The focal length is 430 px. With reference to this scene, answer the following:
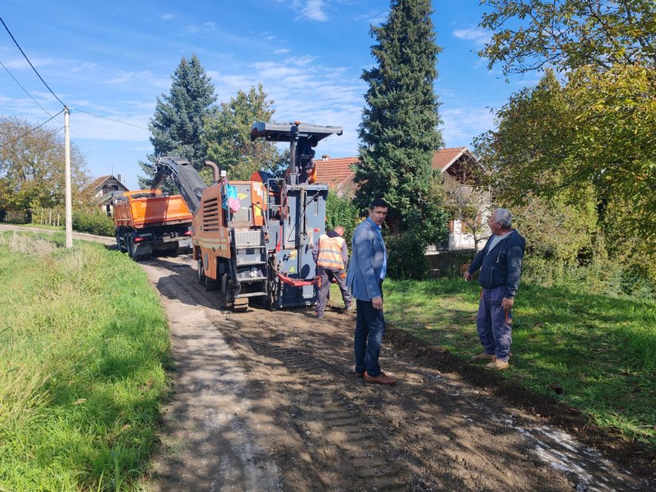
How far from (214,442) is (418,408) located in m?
1.85

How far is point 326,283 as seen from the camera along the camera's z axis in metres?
7.97

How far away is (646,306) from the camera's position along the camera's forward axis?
6.80m

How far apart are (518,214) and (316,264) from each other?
260 inches

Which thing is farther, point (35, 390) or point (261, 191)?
point (261, 191)

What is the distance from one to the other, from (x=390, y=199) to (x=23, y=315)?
13809mm

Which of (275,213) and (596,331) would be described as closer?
(596,331)

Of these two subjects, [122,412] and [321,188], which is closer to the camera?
[122,412]

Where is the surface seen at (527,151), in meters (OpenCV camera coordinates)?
(3.12, -1.48, 6.78)

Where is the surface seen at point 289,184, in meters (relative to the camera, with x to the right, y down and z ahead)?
(-0.76, -1.21, 8.43)

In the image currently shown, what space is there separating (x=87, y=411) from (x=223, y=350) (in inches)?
104

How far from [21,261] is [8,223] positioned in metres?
34.3

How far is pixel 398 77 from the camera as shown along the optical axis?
1830 cm

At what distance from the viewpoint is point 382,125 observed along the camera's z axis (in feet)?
60.5

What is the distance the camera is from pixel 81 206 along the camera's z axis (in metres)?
37.8

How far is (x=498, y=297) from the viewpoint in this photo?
4.83m

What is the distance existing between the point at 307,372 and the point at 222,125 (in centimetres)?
2198

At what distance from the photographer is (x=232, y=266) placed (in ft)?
27.0

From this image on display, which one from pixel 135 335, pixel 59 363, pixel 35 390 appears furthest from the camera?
pixel 135 335

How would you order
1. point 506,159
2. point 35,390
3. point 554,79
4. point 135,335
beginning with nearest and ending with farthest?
point 35,390 → point 135,335 → point 506,159 → point 554,79

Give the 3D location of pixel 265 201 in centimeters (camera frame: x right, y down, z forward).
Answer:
(-117, -84, 816)

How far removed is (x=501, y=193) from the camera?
7.98 metres

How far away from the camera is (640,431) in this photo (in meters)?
3.47
